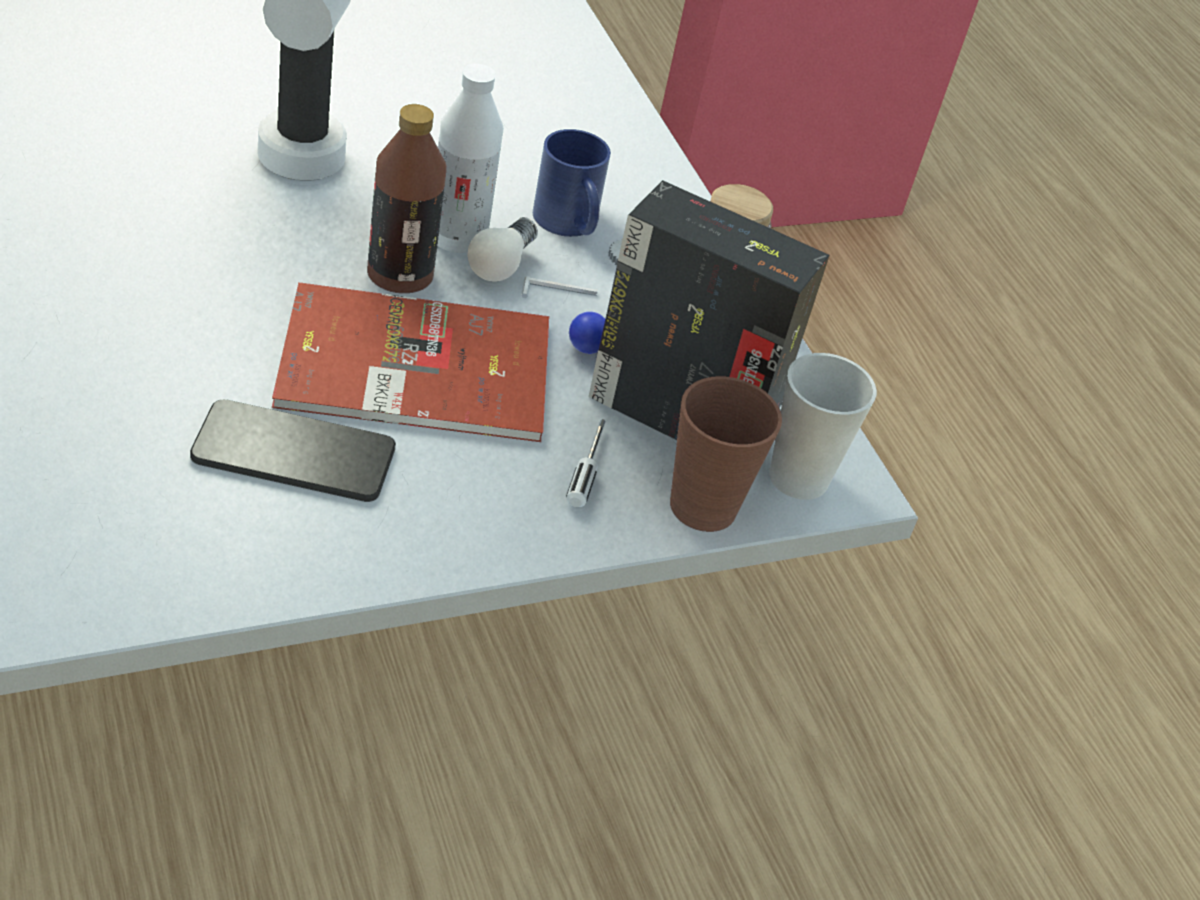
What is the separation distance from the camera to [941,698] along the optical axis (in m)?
2.27

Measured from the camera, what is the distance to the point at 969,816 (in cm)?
213.8

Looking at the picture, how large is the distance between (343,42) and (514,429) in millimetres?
636

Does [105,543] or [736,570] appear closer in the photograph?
[105,543]

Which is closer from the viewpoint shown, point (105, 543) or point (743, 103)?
point (105, 543)

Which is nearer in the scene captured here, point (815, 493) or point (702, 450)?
point (702, 450)

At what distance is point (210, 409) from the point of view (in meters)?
1.39

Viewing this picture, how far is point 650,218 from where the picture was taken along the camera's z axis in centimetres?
135.0

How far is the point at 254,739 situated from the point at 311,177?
0.76 m

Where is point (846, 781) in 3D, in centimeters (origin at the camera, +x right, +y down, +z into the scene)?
(31.8, 42.7, 214.6)

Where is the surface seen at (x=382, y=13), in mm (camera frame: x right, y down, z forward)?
(-248, -498, 1899)

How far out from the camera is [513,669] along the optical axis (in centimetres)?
218.7

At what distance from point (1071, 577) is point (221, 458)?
152.9cm

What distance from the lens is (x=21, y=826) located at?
6.259ft

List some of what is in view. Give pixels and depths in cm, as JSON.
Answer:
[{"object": "book", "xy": [414, 362], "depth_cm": 146.6}, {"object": "bulb", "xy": [500, 249], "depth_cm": 154.9}]

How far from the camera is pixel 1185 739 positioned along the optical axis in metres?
2.29

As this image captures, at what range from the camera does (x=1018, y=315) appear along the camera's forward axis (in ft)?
9.62

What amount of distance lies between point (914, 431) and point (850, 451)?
3.938ft
